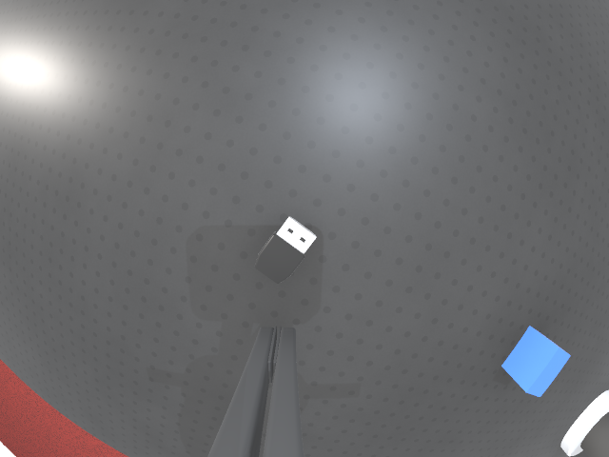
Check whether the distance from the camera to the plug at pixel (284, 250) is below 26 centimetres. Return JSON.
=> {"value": true}
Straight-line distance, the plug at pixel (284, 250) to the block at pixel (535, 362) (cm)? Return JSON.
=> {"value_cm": 15.5}
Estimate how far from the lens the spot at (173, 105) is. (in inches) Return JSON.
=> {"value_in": 4.4}
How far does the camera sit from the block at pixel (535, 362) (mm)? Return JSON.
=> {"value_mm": 110}
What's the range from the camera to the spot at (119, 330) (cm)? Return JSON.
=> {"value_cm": 13.2}
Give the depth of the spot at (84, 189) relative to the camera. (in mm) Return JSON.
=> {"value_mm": 119}
